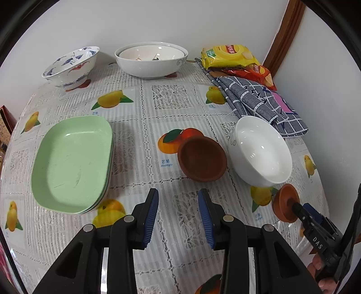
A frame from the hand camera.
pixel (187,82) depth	33.3 centimeters
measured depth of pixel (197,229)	16.7 centimeters
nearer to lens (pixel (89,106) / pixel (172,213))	pixel (172,213)
